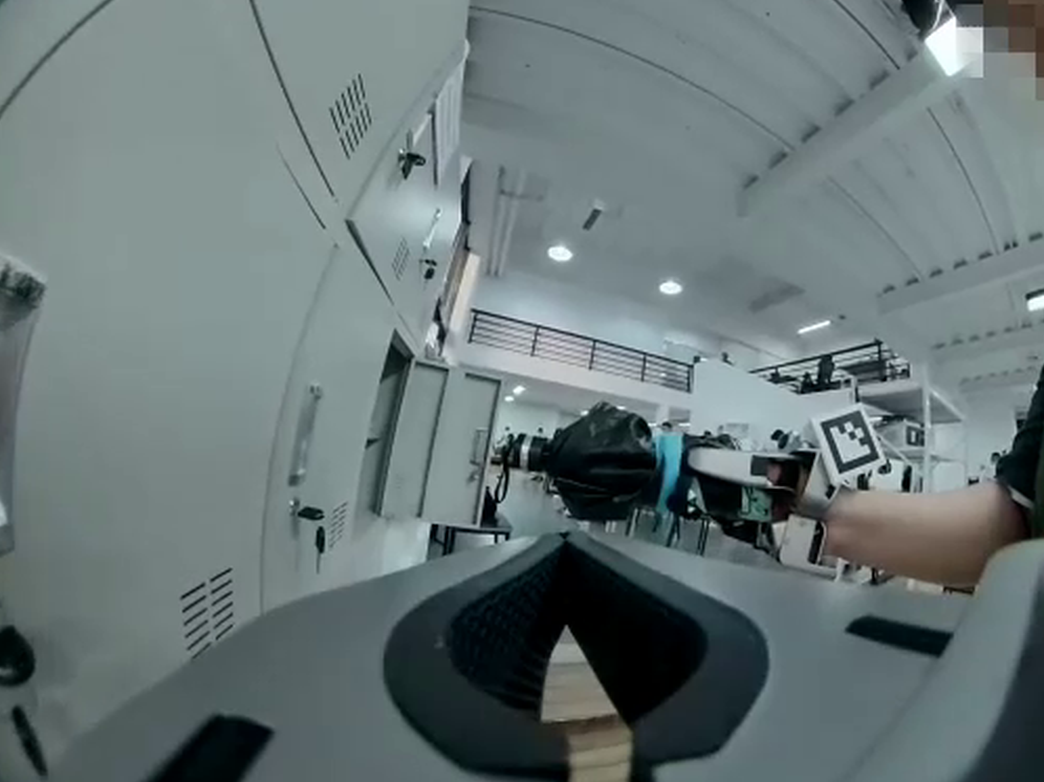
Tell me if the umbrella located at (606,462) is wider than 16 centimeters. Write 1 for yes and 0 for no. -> 0
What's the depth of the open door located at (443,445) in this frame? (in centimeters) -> 81.5 centimeters
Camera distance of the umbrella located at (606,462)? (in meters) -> 0.325 meters
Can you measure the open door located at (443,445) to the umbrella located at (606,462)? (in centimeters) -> 60.8 centimeters
